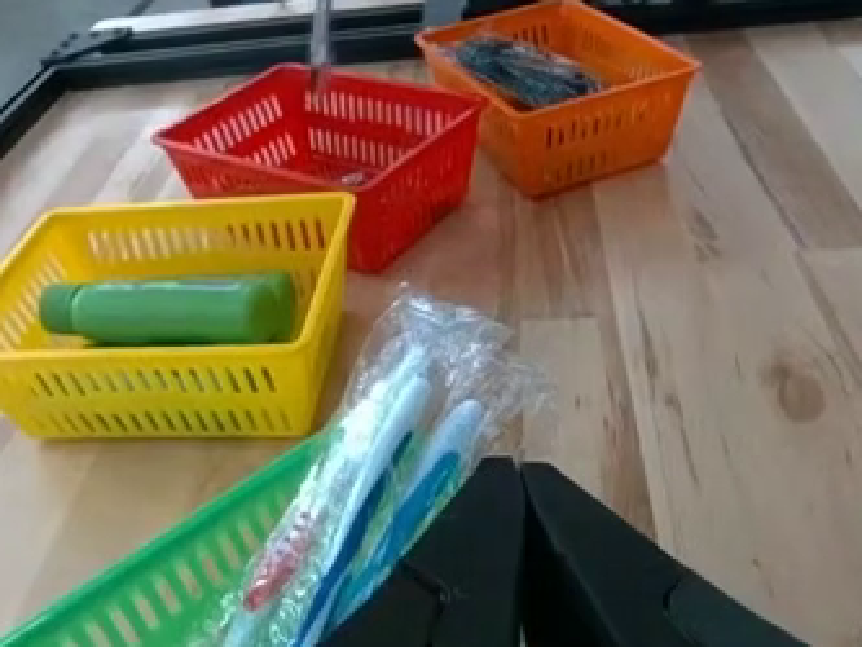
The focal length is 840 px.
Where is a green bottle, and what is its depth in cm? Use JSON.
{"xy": [231, 309], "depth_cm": 33.7}
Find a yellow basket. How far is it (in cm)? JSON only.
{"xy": [68, 389], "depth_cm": 32.8}
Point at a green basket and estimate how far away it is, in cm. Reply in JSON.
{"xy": [120, 625], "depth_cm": 23.4}
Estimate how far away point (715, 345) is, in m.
0.361
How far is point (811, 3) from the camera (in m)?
0.622
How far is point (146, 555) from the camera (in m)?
0.238
